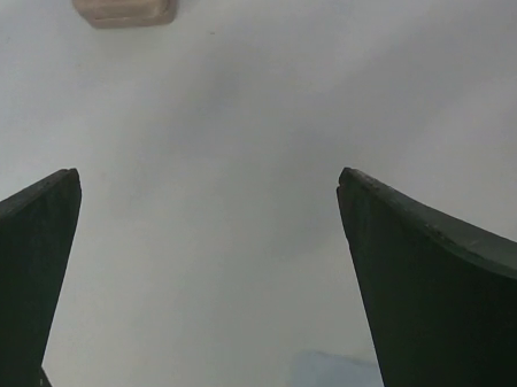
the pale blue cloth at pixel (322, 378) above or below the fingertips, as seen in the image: below
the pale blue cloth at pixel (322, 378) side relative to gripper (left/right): right
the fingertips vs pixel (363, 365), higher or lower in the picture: higher
